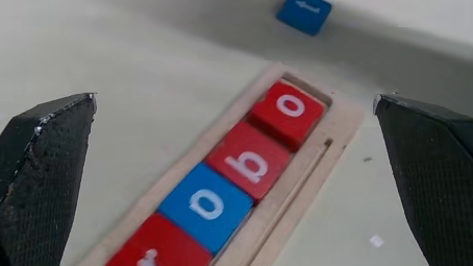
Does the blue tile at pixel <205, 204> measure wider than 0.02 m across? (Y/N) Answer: Y
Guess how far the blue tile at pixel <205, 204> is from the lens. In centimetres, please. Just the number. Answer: 17.5
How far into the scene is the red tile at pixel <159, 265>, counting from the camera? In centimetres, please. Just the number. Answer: 15.6
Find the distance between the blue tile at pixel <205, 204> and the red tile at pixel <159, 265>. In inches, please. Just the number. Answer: 1.2
